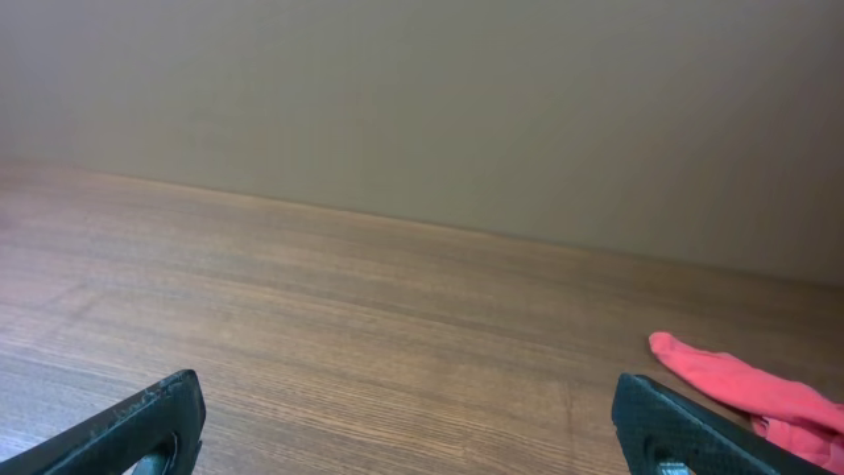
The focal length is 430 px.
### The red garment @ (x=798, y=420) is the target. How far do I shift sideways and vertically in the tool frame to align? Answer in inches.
right 11.3 / down 7.4

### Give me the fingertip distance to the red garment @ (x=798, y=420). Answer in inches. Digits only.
15.0

